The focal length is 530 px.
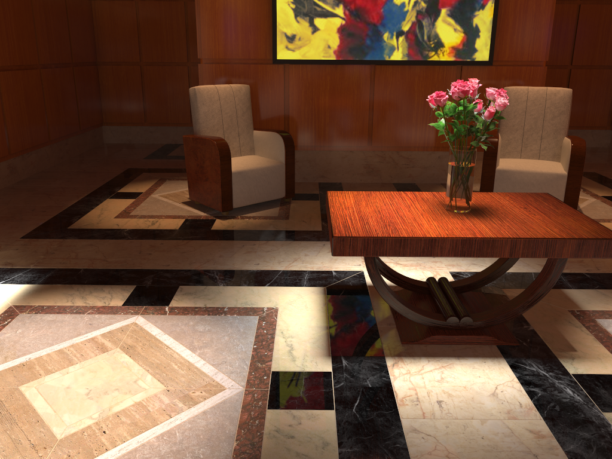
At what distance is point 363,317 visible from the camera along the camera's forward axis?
257 cm

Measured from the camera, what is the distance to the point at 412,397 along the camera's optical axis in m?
1.98

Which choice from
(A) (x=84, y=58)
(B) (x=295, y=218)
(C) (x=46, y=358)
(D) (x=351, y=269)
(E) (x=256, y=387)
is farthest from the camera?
(A) (x=84, y=58)

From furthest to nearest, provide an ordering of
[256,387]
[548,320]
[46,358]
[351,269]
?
1. [351,269]
2. [548,320]
3. [46,358]
4. [256,387]

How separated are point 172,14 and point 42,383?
5.78 metres

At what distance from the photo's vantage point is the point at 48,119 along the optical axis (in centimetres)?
570

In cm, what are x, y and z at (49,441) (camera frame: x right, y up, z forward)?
(-84, -77, 174)

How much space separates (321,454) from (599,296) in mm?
1903

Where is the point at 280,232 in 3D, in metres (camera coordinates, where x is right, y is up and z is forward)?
(-0.18, -0.17, 3.76)

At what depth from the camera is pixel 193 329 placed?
8.04 ft

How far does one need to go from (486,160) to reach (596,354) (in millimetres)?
2237

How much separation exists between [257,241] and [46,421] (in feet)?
6.26

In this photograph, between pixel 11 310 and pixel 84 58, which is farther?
pixel 84 58

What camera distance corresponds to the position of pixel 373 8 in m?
4.68

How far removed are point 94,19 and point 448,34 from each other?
15.1 ft

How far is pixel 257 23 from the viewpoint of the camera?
4.78 meters

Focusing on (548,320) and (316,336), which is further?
(548,320)

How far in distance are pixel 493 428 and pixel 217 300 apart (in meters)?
1.46

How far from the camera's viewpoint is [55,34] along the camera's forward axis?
230 inches

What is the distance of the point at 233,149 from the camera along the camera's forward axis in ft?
14.7

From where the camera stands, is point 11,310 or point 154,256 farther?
point 154,256

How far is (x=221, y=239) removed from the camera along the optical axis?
143 inches

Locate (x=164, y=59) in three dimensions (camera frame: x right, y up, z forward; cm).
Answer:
(-187, 196, 698)
